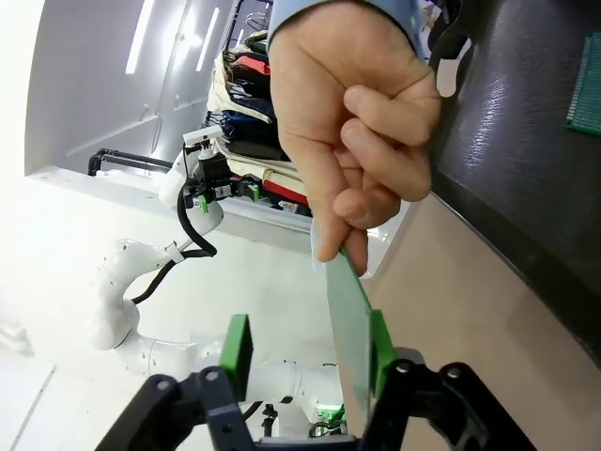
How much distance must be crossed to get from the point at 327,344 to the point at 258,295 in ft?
1.872

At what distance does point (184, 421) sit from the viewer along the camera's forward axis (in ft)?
0.312

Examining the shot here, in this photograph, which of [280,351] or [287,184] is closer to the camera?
[287,184]

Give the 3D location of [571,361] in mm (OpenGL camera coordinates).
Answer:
(196, -93, -176)

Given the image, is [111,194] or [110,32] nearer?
[111,194]

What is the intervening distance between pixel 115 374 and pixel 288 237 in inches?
76.86

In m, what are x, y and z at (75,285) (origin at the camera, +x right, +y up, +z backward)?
(-1.551, -0.361, -1.952)

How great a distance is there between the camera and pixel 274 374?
32.08 inches

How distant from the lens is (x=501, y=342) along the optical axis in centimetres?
25.7

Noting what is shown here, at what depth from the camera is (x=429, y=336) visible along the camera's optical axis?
0.375 meters

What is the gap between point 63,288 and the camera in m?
1.968

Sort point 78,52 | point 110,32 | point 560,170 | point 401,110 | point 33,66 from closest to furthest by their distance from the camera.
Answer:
point 401,110 < point 560,170 < point 33,66 < point 78,52 < point 110,32

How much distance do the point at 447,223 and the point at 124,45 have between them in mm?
3036

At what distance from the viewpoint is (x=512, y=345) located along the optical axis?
0.799 ft

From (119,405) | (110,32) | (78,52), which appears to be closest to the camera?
(78,52)

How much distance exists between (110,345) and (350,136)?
80.9 cm

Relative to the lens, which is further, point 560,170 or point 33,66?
point 33,66

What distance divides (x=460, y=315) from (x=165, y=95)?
437.1 cm

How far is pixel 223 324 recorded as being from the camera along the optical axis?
80.48 inches

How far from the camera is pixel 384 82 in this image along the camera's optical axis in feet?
0.541

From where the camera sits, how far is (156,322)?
206.8cm

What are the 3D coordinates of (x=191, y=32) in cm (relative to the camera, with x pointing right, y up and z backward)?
(-145.7, 265.6, -378.0)

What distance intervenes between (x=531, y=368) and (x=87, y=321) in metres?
0.880
